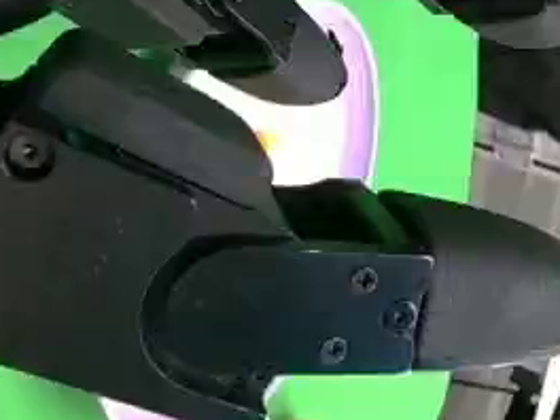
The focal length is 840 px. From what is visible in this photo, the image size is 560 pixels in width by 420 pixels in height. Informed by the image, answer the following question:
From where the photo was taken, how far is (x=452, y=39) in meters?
0.57

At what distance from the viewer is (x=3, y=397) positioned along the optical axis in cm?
29.7

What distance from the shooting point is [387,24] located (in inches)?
18.39

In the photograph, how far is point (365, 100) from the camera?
1.364 feet

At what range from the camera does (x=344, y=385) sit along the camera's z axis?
23.58 inches

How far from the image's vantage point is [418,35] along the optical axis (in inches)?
20.31

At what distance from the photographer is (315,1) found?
32.9 centimetres

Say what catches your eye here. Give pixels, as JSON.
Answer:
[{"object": "plate", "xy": [351, 98]}]

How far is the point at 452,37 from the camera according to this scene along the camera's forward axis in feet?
1.88
